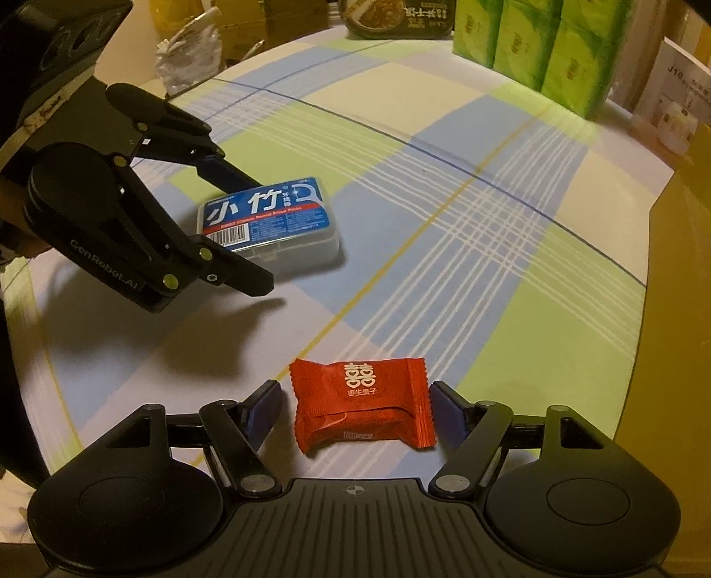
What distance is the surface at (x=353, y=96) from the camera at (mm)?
318 millimetres
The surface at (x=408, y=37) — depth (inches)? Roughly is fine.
17 inches
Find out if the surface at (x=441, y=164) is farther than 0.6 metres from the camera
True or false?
false
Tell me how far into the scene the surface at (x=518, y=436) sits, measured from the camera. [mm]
80 millimetres
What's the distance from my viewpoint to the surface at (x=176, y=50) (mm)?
736 millimetres
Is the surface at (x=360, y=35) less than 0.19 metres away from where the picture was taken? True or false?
false
